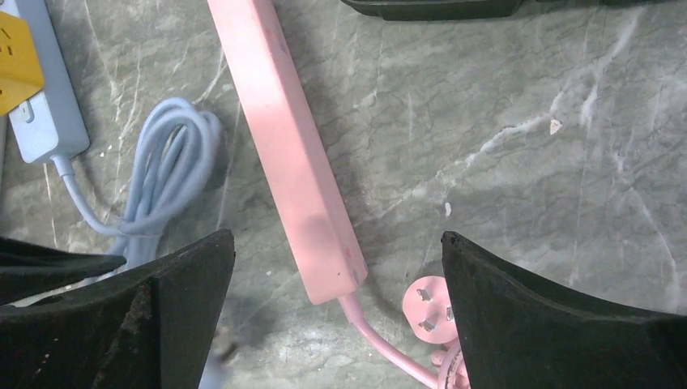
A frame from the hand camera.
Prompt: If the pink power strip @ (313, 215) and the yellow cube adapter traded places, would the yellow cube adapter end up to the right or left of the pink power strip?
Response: Right.

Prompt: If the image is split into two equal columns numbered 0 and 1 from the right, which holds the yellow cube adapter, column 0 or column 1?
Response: Column 1.

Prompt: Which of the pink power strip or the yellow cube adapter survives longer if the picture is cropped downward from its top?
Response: The pink power strip.

